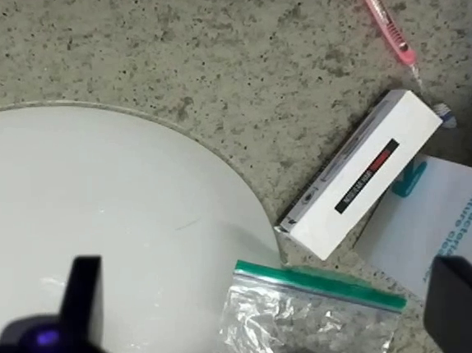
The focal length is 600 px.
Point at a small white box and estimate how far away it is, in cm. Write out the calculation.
Location: (395, 131)
Opposite edges: (300, 244), (420, 100)
Span in pixels = sqrt((420 - 300)^2 + (244 - 100)^2) = 187 px
Real span ≈ 15.7 cm
Depth = focal length * real span / span in pixels = 600 * 15.7 / 187 = 50.4 cm
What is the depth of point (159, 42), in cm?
51.7
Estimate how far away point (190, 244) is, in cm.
55.9
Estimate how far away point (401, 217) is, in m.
0.52
